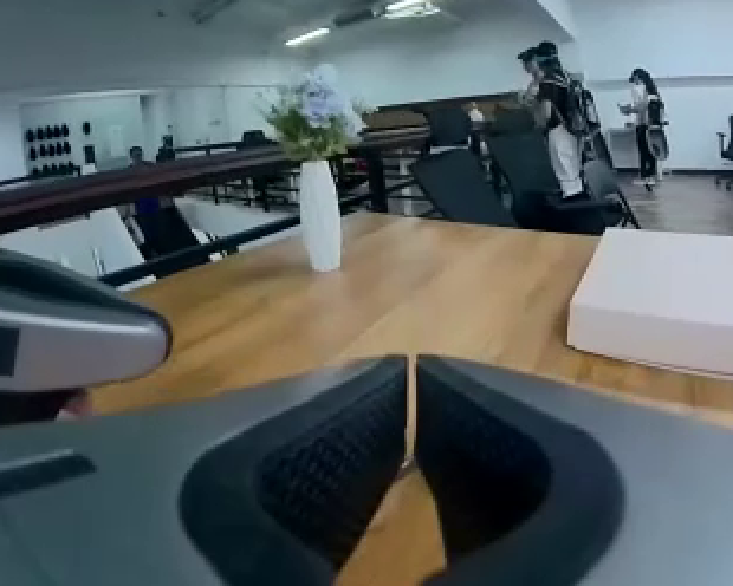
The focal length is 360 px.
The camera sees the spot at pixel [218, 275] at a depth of 71.9 centimetres.
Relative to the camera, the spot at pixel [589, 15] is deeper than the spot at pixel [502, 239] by 270.4 centimetres.
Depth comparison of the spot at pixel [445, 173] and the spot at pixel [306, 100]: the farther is the spot at pixel [445, 173].
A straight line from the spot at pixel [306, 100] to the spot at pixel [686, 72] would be 569.2 centimetres long.
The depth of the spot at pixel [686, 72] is 307.1 centimetres.
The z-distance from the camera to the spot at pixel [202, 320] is 55.6 centimetres.
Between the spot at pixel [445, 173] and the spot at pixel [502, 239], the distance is 50.9 centimetres.
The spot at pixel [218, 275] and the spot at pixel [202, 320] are 18.5 centimetres apart.
